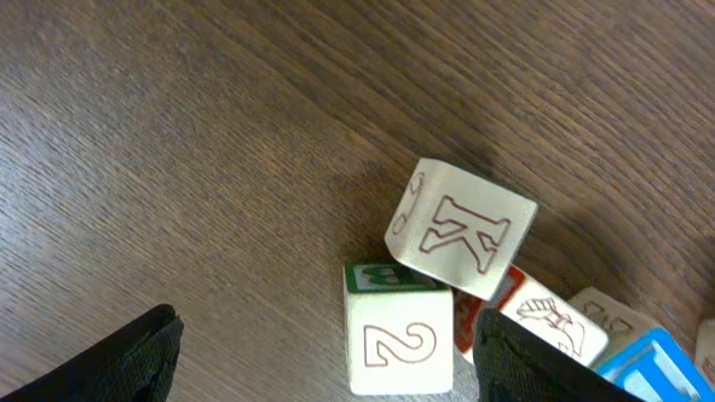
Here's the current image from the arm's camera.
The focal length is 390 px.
[request] After the pale block at 525,300 and the blue-faced block at 651,369 trade places, the pale block at 525,300 ends up on which side of where it started in the image, left or right?
[reply] Right
[request] Suppose the frame were flipped horizontally; would the pale block at 525,300 then be leftward of the blue-faced block at 651,369?
[reply] No
